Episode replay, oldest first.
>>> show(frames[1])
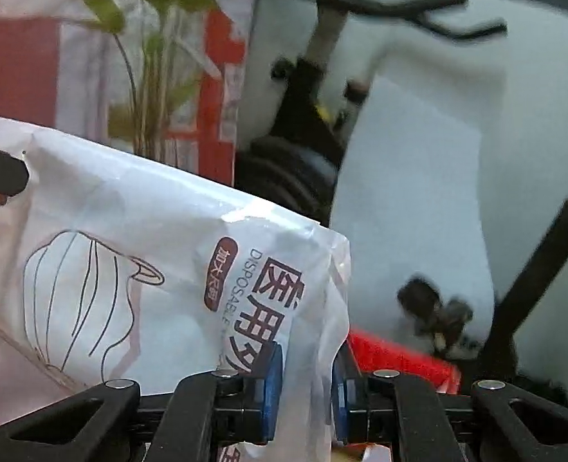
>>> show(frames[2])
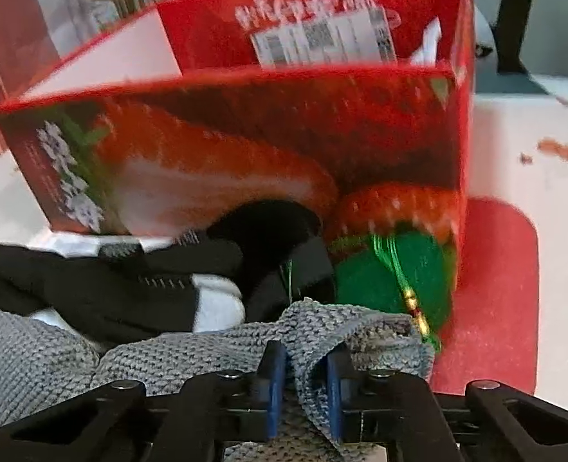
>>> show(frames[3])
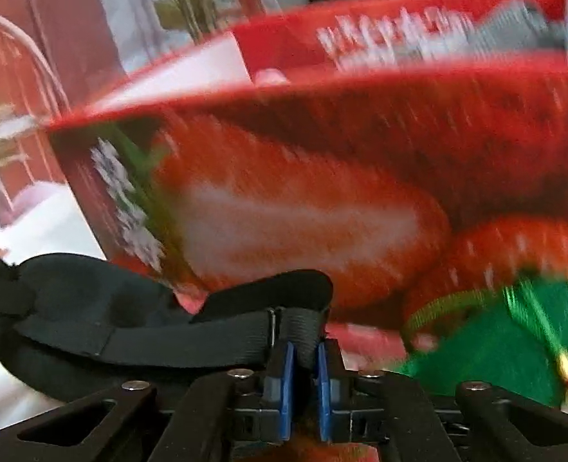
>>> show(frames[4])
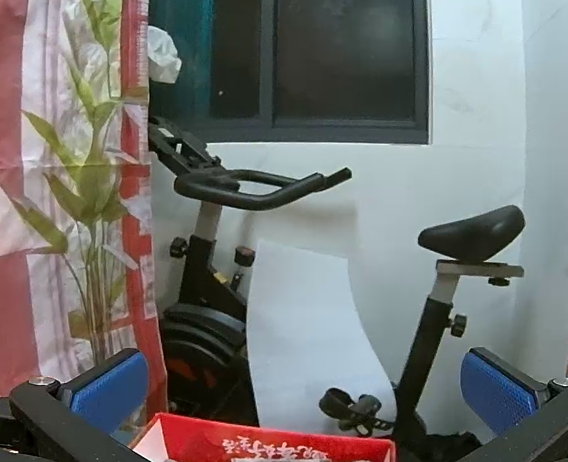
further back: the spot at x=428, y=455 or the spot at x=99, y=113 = The spot at x=428, y=455
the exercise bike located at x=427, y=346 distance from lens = 106 cm
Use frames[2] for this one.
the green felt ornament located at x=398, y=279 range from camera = 20 cm
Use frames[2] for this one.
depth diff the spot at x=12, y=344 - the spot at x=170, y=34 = -25 cm
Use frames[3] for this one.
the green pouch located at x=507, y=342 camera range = 14 cm
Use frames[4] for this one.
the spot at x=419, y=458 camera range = 116 cm
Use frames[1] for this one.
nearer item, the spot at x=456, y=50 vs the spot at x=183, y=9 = The spot at x=183, y=9
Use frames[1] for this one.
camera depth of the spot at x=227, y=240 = 15 cm
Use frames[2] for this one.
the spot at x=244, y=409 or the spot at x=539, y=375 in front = The spot at x=244, y=409
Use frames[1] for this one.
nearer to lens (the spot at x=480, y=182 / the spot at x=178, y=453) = The spot at x=178, y=453
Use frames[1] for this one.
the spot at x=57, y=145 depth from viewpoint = 19 cm
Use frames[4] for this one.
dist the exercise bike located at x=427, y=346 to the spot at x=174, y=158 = 72 cm
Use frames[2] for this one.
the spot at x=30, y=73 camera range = 60 cm
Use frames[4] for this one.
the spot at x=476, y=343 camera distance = 131 cm
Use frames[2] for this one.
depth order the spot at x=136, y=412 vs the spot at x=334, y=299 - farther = The spot at x=334, y=299
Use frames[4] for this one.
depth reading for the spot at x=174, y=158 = 105 cm
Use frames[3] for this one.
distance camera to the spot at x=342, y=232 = 20 cm
